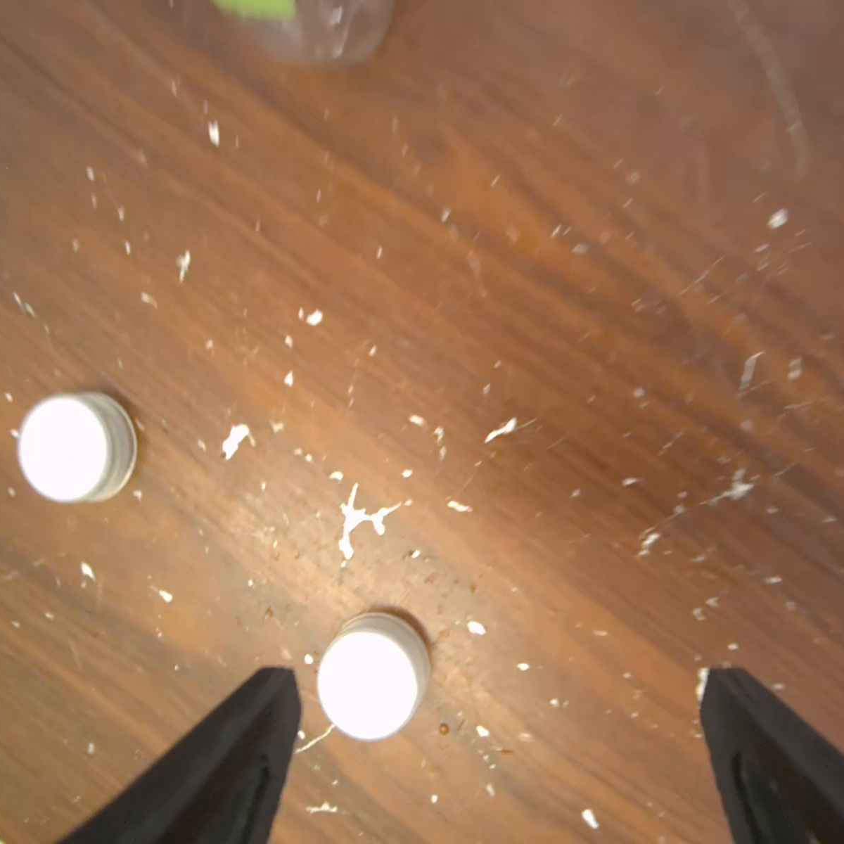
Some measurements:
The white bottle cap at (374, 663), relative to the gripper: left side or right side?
The white bottle cap at (374, 663)? left.

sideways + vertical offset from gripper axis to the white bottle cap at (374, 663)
Move the gripper 40 millimeters left and 64 millimeters down.

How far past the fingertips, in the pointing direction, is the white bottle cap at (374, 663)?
Roughly 57 millimeters.

